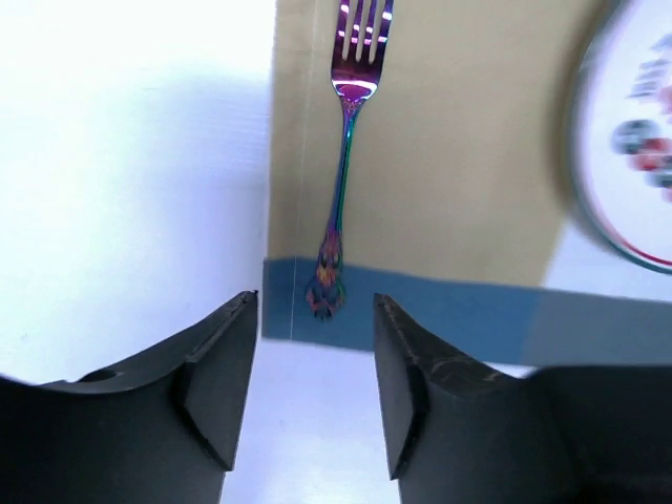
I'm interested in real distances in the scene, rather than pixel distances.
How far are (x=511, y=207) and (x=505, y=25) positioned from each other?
0.101m

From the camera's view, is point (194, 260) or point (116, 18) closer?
point (116, 18)

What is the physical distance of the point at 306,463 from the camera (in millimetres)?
353

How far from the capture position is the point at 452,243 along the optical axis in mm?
264

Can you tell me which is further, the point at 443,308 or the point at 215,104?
the point at 443,308

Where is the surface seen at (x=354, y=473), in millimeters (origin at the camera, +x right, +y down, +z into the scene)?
(23, 189, 357)

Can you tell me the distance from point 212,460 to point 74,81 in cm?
22.7

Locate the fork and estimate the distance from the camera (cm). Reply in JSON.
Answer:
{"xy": [345, 158], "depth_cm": 24.3}

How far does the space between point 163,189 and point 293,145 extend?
3.37 inches

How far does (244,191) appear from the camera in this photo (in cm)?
25.3

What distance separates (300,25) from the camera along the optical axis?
21.4 centimetres

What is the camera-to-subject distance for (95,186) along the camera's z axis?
0.829 ft

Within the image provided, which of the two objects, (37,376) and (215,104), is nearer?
(215,104)

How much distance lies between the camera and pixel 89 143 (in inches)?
9.51

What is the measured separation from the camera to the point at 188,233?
0.868 feet

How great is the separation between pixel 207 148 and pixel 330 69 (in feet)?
0.275

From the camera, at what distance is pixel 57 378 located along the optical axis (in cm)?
31.7

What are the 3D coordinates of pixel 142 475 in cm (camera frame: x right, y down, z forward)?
(-3.0, 3.6, 6.7)
